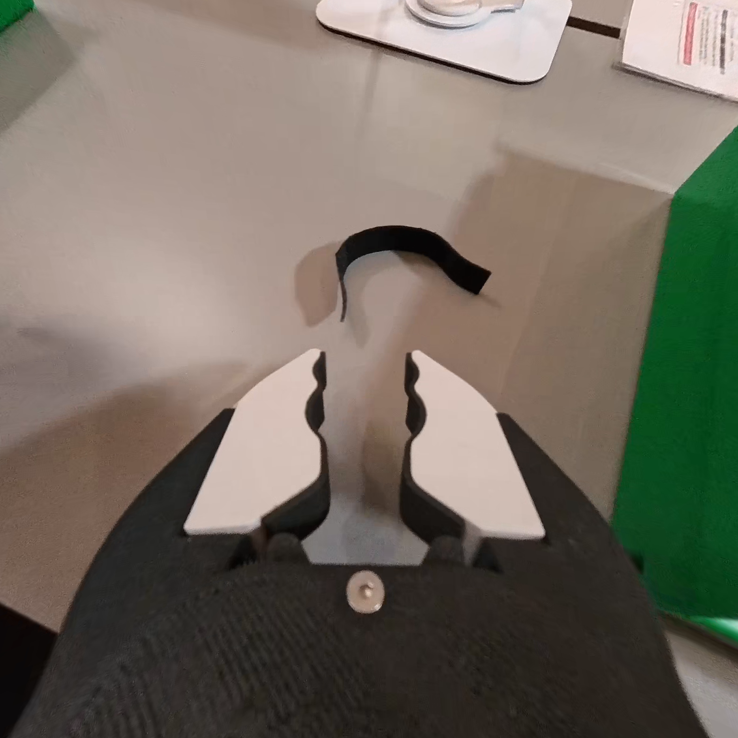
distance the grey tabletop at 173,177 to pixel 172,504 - 257 mm
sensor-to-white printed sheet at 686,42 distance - 315 mm
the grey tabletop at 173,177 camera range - 232 mm
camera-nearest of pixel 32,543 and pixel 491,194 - pixel 32,543
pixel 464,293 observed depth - 208 mm
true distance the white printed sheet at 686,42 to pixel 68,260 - 572 mm
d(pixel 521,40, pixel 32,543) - 518 mm
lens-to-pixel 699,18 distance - 331 mm
